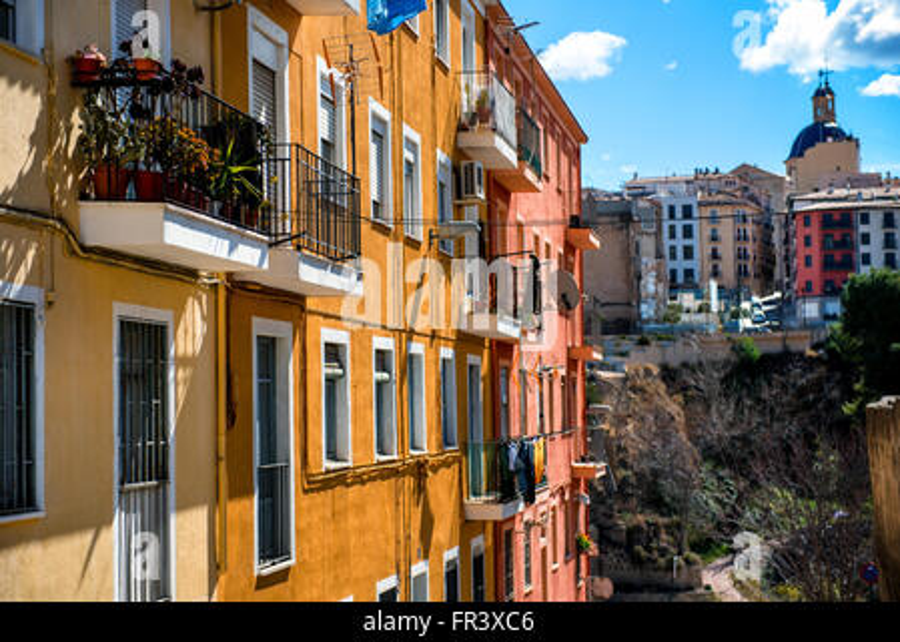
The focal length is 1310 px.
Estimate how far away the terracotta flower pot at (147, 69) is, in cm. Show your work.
Edge pixels: (134, 69), (162, 69)
Real span: about 21.2 cm
Span in the image = 162 - 134 = 28 px
Depth = focal length * real span / span in the image = 1310 * 21.2 / 28 = 991.9 cm
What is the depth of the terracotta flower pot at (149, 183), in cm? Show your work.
Edge pixels: (149, 169), (149, 202)
Real span: about 24.0 cm
Span in the image = 202 - 169 = 33 px
Depth = focal length * real span / span in the image = 1310 * 24.0 / 33 = 952.7 cm
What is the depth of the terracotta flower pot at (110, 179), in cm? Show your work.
Edge pixels: (110, 164), (110, 200)
Real span: about 26.7 cm
Span in the image = 200 - 164 = 36 px
Depth = focal length * real span / span in the image = 1310 * 26.7 / 36 = 971.6 cm
